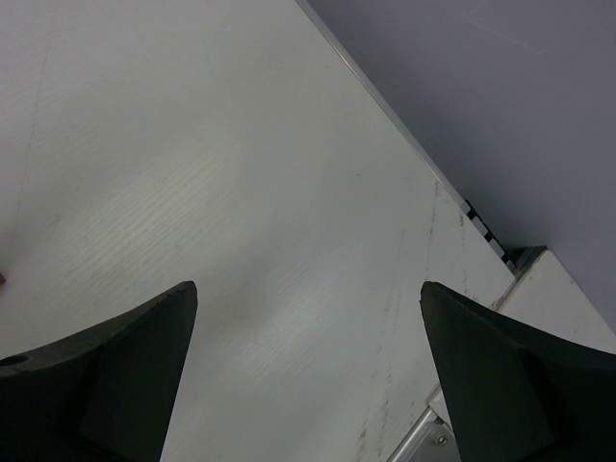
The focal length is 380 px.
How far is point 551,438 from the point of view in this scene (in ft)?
0.229

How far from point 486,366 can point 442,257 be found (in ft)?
0.798

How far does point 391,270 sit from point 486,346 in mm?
218

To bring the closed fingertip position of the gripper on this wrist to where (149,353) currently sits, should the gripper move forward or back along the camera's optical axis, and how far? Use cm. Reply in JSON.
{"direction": "back", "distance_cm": 4.5}

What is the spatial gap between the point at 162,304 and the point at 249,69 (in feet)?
0.739

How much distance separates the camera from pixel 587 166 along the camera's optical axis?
10.59 inches

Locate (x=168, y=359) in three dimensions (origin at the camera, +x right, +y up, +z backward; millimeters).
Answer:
(-46, -39, -118)

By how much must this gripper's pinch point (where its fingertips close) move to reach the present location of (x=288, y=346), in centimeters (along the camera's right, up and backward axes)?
(-1.9, -6.3, -12.9)

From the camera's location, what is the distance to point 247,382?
10.52 inches

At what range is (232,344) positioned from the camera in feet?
0.873

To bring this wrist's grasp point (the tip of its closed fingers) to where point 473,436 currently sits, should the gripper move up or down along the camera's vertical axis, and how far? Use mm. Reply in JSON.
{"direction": "down", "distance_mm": 37}

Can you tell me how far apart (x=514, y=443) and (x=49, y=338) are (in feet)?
0.840

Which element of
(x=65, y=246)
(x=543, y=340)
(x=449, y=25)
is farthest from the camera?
(x=449, y=25)

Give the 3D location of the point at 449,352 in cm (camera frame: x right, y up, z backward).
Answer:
(4.2, -3.7, -11.9)

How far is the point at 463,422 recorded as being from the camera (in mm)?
110

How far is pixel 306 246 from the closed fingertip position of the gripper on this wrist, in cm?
14.1

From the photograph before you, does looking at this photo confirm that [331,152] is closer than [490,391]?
No

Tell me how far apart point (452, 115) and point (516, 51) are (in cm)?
7.5

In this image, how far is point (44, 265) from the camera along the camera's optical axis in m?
0.233

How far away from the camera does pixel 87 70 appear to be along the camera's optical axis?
24.8 centimetres

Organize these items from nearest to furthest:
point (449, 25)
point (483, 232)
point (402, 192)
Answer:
point (449, 25)
point (402, 192)
point (483, 232)

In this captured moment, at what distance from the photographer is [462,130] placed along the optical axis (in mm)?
319

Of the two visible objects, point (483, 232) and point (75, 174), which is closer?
point (75, 174)

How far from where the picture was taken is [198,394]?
0.839 feet

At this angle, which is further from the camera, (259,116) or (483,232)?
(483,232)

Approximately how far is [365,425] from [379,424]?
13mm

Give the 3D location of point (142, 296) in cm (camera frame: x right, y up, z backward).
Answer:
(-11.5, -4.0, -25.0)
